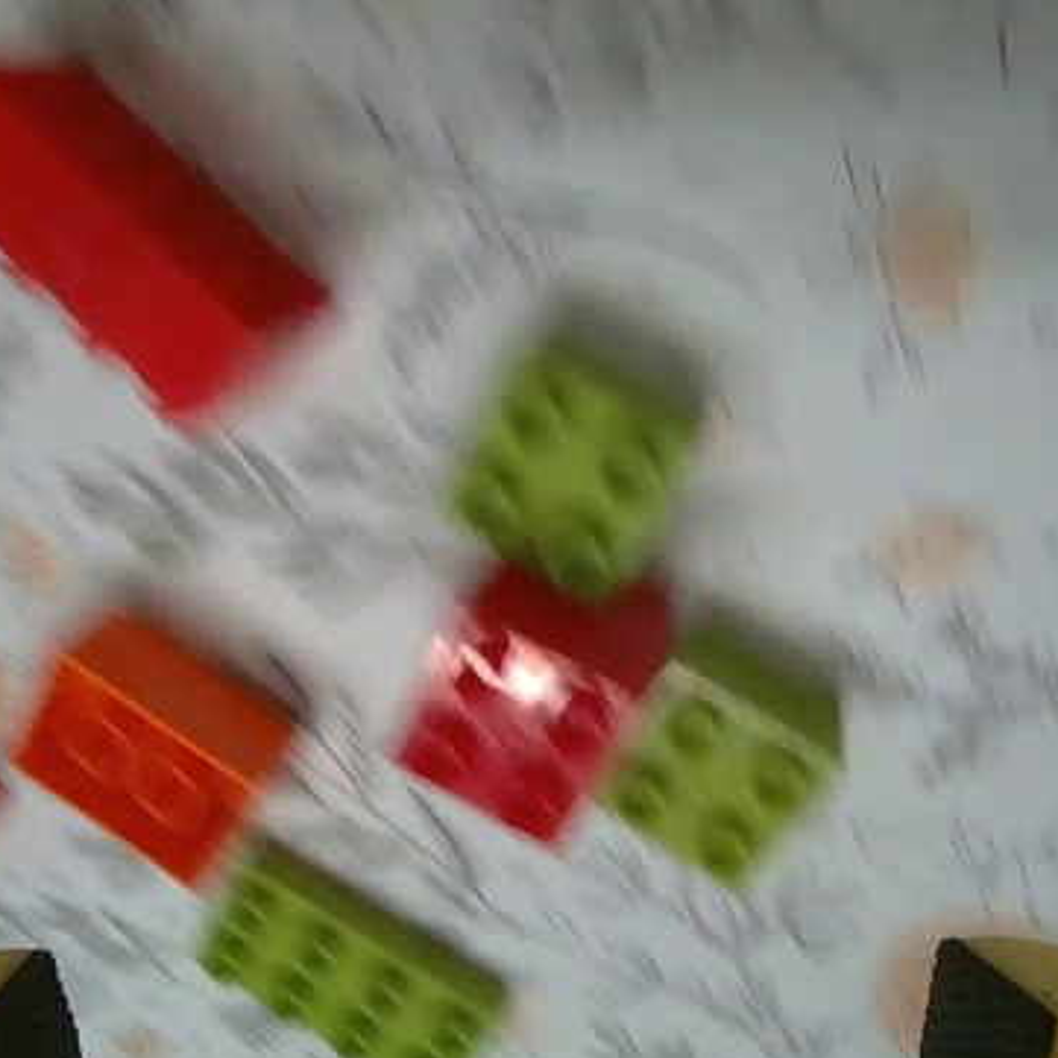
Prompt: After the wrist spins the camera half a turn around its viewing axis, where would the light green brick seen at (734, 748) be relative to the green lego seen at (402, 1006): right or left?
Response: left

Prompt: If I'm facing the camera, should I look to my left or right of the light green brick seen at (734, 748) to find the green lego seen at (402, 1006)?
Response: right

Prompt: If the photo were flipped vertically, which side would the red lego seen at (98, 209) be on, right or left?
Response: left

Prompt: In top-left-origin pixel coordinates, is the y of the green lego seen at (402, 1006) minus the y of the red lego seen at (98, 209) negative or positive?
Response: positive

